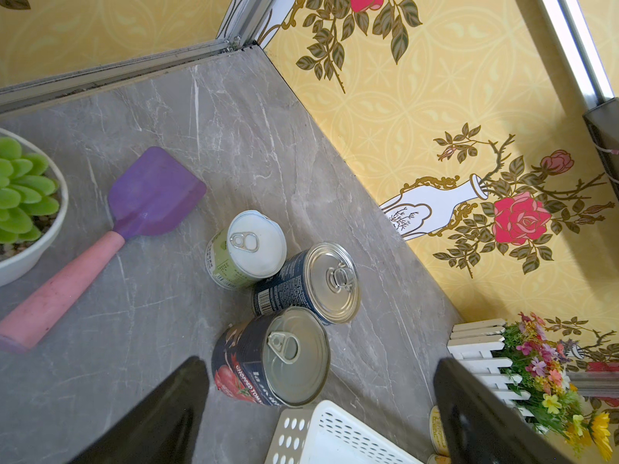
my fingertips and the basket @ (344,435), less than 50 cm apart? yes
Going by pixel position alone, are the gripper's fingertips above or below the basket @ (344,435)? above
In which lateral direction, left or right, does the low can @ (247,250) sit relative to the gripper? left
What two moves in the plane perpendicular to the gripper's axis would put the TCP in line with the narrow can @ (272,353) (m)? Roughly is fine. 0.04 m to the left, 0.10 m down
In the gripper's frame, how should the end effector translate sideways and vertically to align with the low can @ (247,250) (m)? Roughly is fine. 0.08 m to the left, 0.06 m down
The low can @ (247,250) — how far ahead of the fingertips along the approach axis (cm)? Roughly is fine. approximately 18 cm
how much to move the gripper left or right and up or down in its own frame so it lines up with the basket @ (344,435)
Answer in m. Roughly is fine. 0.03 m to the right, 0.28 m down
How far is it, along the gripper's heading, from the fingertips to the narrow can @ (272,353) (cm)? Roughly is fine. approximately 8 cm
